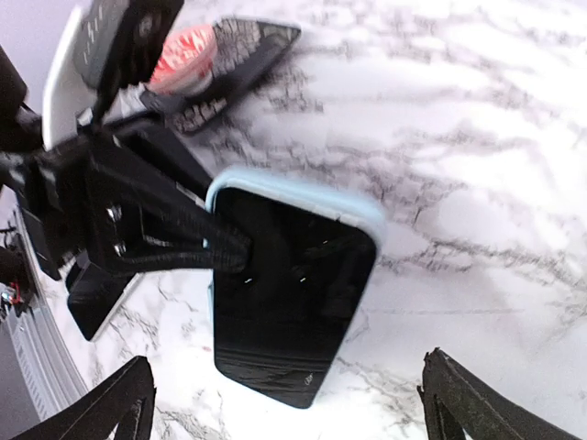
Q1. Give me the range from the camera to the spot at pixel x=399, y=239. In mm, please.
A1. About 218 millimeters from the camera.

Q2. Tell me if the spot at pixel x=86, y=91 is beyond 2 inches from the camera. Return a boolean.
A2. True

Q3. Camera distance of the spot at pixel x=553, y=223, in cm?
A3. That's 17.4 centimeters.

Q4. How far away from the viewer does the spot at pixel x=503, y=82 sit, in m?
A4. It's about 0.235 meters away.

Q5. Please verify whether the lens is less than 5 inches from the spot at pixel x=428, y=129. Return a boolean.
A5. False

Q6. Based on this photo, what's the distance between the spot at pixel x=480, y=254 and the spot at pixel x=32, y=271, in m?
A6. Approximately 0.591 meters.

